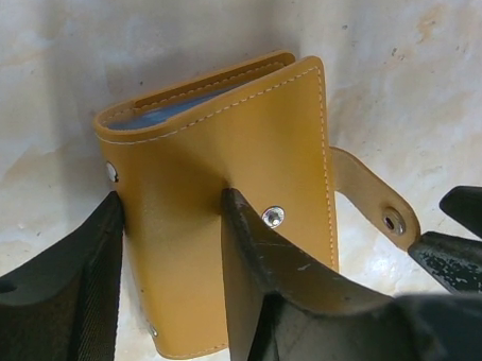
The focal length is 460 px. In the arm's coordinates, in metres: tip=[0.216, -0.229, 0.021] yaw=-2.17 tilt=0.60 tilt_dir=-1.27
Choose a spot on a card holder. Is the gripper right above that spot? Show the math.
Card holder: at (225, 131)
Where the gripper would land: (175, 200)
Error right in the image: about 0.012 m
Error up in the image: about 0.026 m
Image right, in the arm's axes = (cos(yaw), sin(yaw)) = (cos(-2.17), sin(-2.17)) = (-0.564, -0.826)
Image up, in the arm's axes = (-sin(yaw), cos(yaw)) = (0.826, -0.564)
Move = error right * image right + error up * image up = 0.012 * (-0.564, -0.826) + 0.026 * (0.826, -0.564) = (0.015, -0.025) m
Target = tip + move = (0.216, -0.229) + (0.015, -0.025) = (0.231, -0.254) m
Length of the move = sqrt(0.015^2 + (-0.025)^2) = 0.029 m
Lined up (within 0.02 m)? 0.029 >= 0.02, so no
